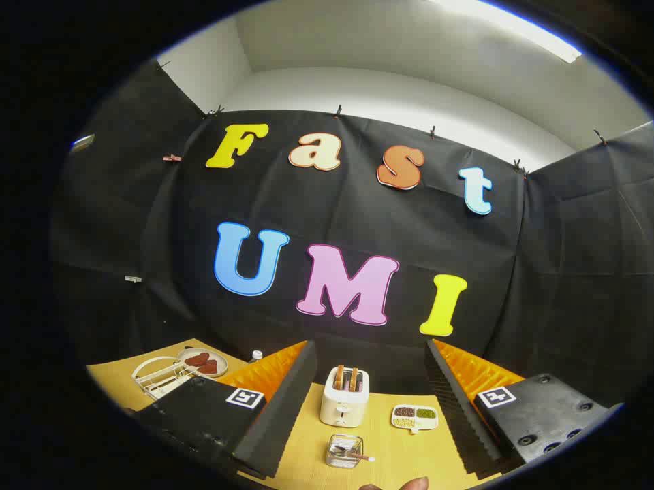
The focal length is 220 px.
- depth from camera for the point at (x=462, y=172)
[a] 21.1 inches
[b] 8.5 inches
[c] 33.2 inches
[d] 13.4 inches
- c
- Which is the closer of the two, the point at (x=469, y=329) or the white toaster at (x=343, y=397)?
[a] the point at (x=469, y=329)
[b] the white toaster at (x=343, y=397)
- b
- closest to cam between the point at (x=367, y=364) and the round plate at (x=203, y=363)?
[a] the round plate at (x=203, y=363)
[b] the point at (x=367, y=364)
- a
- The point at (x=503, y=256) and the little white-capped bottle at (x=256, y=354): which is further from the camera?
[a] the point at (x=503, y=256)
[b] the little white-capped bottle at (x=256, y=354)
- a
